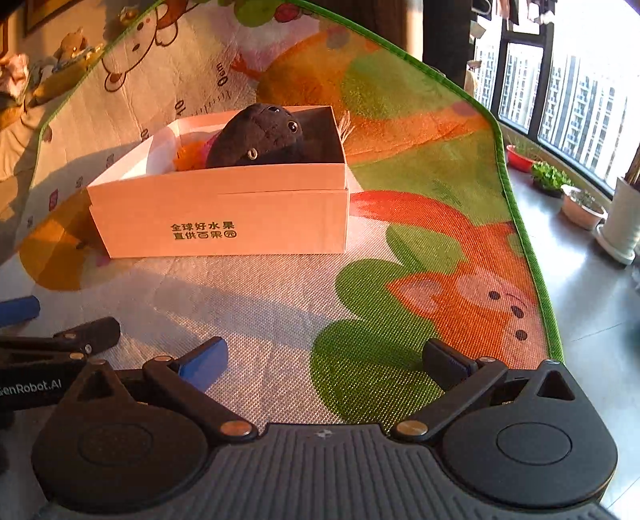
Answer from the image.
(1) What's the camera depth reading for the pale cardboard box at x=224, y=212 (inches)? A rough figure will do.
Solution: The camera is separated from the pale cardboard box at x=224, y=212 by 7 inches.
(2) Distance of the red dish at x=519, y=158 from the lens (inches)? A rough figure will do.
Solution: The estimated depth of the red dish at x=519, y=158 from the camera is 68 inches.
(3) Which lies at a shorter distance from the camera: the surface at x=569, y=214 or the colourful woven play mat at x=420, y=248?
Solution: For the surface at x=569, y=214 versus the colourful woven play mat at x=420, y=248, closer to the camera is the colourful woven play mat at x=420, y=248.
